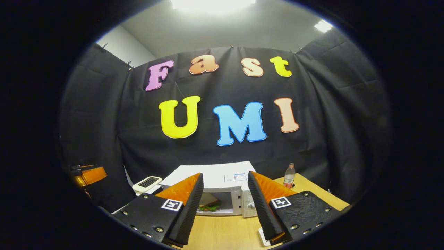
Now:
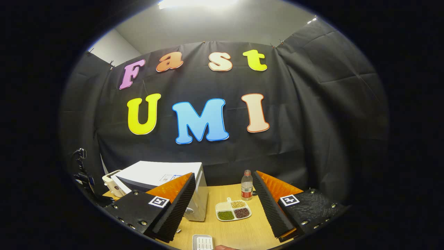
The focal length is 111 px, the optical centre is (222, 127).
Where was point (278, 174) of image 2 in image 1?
[306, 168]
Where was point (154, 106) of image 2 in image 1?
[194, 108]
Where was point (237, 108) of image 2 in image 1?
[271, 110]
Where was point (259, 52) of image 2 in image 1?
[283, 59]
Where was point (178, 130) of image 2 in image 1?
[220, 132]
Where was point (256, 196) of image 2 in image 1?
[295, 187]
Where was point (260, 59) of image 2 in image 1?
[285, 65]
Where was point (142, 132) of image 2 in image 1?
[181, 135]
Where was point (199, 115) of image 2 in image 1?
[240, 118]
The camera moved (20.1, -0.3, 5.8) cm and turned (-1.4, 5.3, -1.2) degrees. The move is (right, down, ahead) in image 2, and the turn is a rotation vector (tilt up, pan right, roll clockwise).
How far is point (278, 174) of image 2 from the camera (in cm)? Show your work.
In image 1: (306, 168)
Lens distortion: too large to triangulate
Depth ≈ 66.7 cm
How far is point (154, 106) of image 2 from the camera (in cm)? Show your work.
In image 1: (194, 108)
Lens distortion: too large to triangulate
Depth ≈ 64.6 cm
